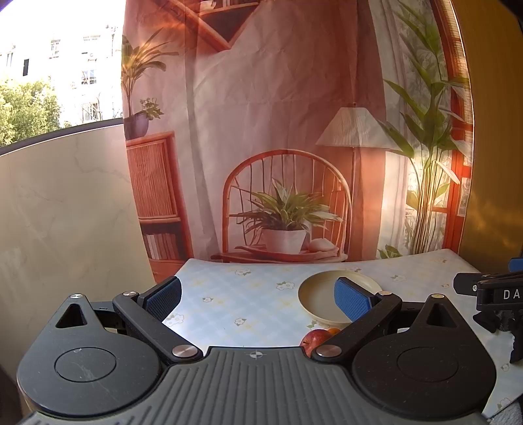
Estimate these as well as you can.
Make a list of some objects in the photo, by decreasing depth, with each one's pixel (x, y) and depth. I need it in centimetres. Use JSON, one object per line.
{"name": "beige plate", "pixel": [315, 294], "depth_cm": 53.8}
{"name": "red apple", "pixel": [314, 338], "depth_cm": 34.2}

